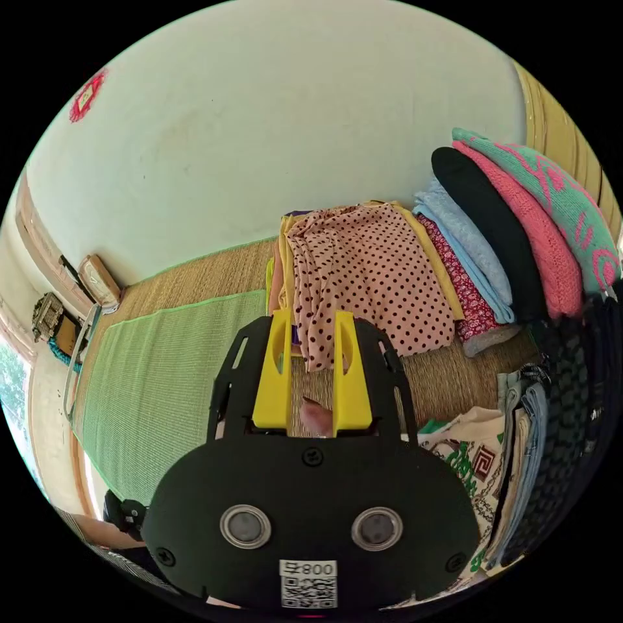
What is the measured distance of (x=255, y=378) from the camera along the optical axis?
0.238ft

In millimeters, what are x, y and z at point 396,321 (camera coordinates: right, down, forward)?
(121, 8, 240)

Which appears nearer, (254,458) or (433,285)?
(254,458)

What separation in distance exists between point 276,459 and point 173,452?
0.47m

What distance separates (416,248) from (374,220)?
0.427 ft

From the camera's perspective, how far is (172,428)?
0.30 m

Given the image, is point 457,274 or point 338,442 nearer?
point 338,442

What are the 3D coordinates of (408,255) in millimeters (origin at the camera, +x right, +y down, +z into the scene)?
(180, -111, 298)

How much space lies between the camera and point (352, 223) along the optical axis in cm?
37.2

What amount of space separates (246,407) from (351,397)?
4.1 centimetres

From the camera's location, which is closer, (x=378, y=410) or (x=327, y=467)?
(x=327, y=467)

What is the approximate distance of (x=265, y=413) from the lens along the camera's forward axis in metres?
0.06

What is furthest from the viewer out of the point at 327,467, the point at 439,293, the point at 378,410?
the point at 439,293

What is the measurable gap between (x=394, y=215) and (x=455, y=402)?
0.41m

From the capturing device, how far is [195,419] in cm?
31.1

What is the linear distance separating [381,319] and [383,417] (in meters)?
0.20

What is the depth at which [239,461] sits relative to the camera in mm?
41

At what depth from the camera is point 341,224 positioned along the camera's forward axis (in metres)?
0.37

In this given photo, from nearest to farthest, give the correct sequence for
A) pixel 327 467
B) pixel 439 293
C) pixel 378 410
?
pixel 327 467 < pixel 378 410 < pixel 439 293

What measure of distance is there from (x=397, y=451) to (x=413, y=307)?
24.5cm

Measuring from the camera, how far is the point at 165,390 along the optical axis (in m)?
0.35

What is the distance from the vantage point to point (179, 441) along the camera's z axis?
0.29 meters

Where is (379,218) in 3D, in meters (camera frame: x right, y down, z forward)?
(0.164, -0.232, 0.381)
